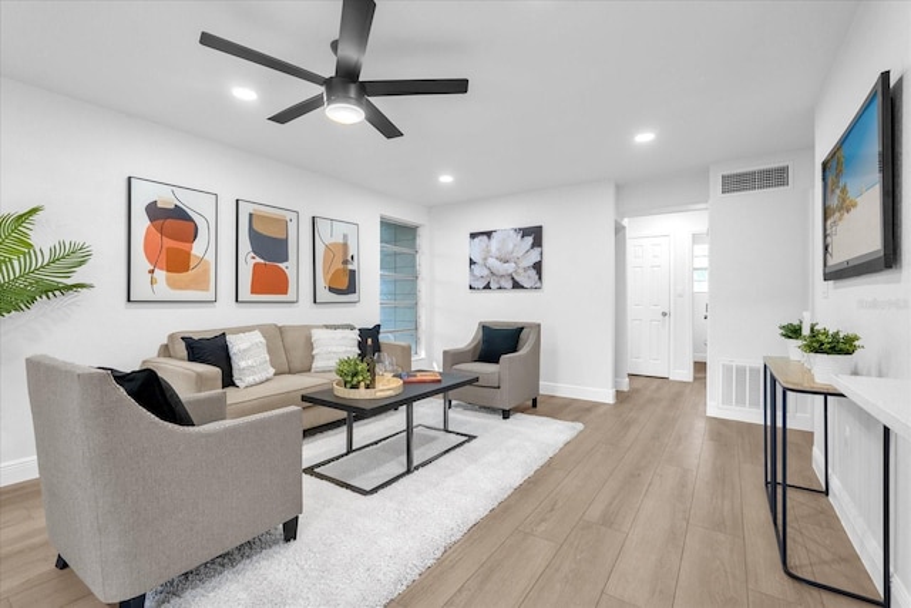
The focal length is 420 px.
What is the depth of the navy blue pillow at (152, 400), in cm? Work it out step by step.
Edge pixels: (100, 367), (193, 426)
Actual size: about 40.4 cm
Size in pixels = sqrt((193 - 100)^2 + (426 - 367)^2) = 110 px
Depth = focal length * actual size / size in pixels = 420 * 40.4 / 110 = 154.3 cm
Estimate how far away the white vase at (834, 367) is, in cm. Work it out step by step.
Edge pixels: (809, 365), (854, 365)
Actual size: about 18.8 cm
Size in pixels = 854 - 809 = 45 px
Depth = focal length * actual size / size in pixels = 420 * 18.8 / 45 = 175.5 cm
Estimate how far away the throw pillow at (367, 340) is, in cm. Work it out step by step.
Edge pixels: (373, 325), (373, 356)
Actual size: about 32.0 cm
Size in pixels = 356 - 325 = 31 px
Depth = focal length * actual size / size in pixels = 420 * 32.0 / 31 = 433.5 cm
